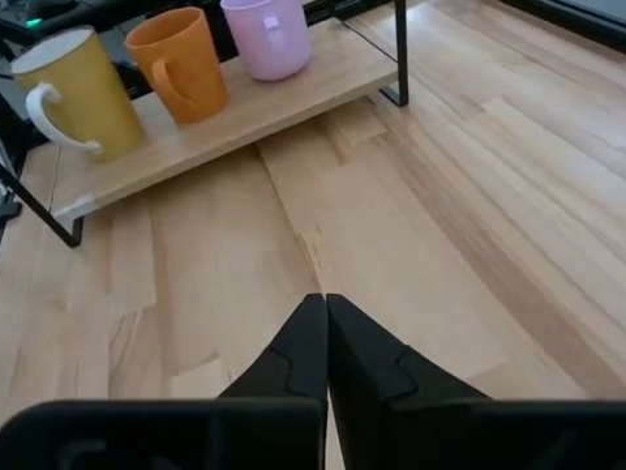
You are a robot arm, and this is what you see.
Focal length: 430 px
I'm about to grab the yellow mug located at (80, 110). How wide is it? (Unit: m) about 0.098 metres
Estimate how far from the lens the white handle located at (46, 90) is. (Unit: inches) about 15.7 inches
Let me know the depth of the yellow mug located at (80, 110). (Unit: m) about 0.427 metres
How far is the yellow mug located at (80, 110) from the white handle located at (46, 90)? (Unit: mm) about 36 millimetres
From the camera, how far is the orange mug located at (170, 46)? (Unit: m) about 0.411 metres
